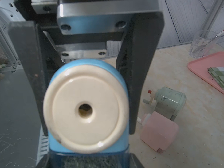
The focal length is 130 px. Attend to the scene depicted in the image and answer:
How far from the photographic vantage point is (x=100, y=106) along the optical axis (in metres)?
0.07

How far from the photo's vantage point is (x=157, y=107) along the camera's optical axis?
15.53 inches

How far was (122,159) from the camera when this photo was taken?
82 millimetres

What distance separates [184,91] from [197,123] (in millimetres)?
114

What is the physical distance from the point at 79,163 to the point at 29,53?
7.3 centimetres

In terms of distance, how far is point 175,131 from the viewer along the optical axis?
31.3 cm

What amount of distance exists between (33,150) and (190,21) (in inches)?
33.77

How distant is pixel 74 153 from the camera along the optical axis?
0.251 feet

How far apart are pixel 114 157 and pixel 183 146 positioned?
357 millimetres

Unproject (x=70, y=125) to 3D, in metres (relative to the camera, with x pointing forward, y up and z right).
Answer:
(0.070, -0.022, -0.024)

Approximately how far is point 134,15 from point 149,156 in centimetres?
34.7

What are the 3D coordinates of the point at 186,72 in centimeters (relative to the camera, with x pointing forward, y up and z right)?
(55.7, 4.0, 28.3)

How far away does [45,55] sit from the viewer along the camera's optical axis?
83mm

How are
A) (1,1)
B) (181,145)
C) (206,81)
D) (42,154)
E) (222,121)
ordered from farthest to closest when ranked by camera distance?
(206,81)
(222,121)
(181,145)
(42,154)
(1,1)

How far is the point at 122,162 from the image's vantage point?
8.2cm

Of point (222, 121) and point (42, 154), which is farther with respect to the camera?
point (222, 121)

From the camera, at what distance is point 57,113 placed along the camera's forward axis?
69mm

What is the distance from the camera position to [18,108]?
1.335 feet

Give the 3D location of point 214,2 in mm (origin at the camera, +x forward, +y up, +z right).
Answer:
(681, 353, 461)

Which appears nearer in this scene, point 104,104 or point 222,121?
point 104,104

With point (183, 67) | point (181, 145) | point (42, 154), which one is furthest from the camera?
point (183, 67)

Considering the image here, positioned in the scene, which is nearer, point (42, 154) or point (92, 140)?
point (92, 140)

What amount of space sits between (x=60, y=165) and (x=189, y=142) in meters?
0.39
